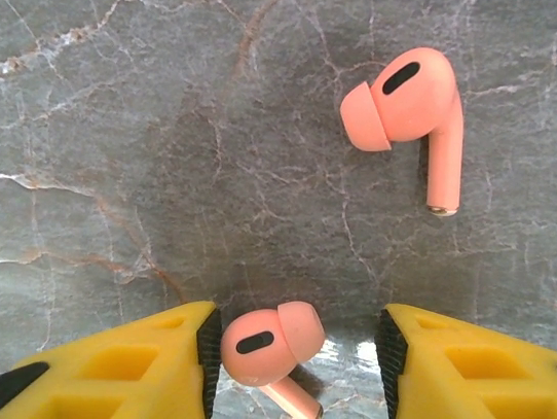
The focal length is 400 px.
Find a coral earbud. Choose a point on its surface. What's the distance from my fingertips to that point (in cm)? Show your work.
Where the fingertips would meet: at (300, 319), depth ≈ 9.3 cm
Coral earbud: at (266, 342), depth ≈ 8.4 cm
Forward = object depth - fingertip depth = 8.4 - 9.3 = -0.9 cm
Right of the fingertips ≈ -0.7 cm
Down from the fingertips ≈ 0.1 cm
Distance = √(forward² + right² + down²) = √((-0.9)² + (-0.7)² + 0.1²) = 1.1 cm
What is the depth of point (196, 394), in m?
0.075
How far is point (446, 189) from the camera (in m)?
0.078
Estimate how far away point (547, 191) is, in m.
0.084
